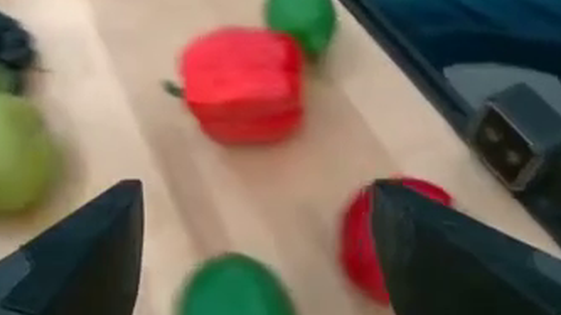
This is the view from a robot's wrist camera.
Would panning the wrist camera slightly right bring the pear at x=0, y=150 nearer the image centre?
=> no
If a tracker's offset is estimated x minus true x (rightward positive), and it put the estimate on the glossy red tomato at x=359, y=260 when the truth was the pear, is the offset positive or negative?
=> positive
